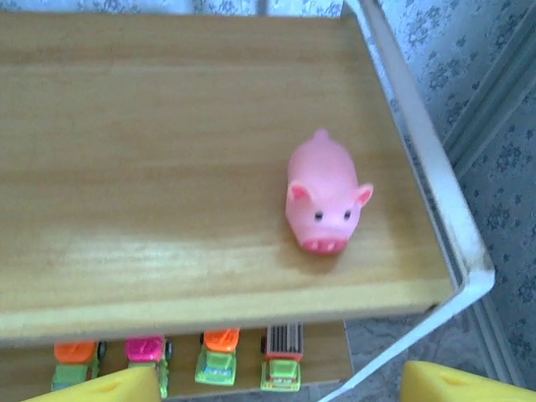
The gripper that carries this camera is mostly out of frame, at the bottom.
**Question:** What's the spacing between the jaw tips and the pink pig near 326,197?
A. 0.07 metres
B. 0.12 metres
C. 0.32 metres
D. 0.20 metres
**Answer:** A. 0.07 metres

